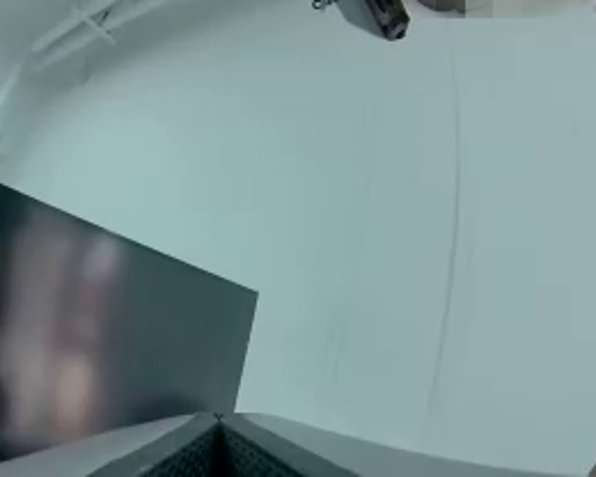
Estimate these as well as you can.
Prompt: closest to cam between the spot at [90, 163] and the spot at [264, 191]?
1: the spot at [264, 191]
2: the spot at [90, 163]
Response: 1

Prompt: How far does the spot at [56, 143] lie from the point of view of this shot?
1: 4.89 m
2: 1.06 m
3: 2.28 m
Response: 3

Prompt: Which of these is closer to the viewer: the spot at [432, 118] or the spot at [306, 413]?
1: the spot at [306, 413]
2: the spot at [432, 118]
Response: 1

Prompt: What depth would a depth sensor at the camera report for the spot at [406, 255]?
1: 1.08 m
2: 2.30 m
Response: 1

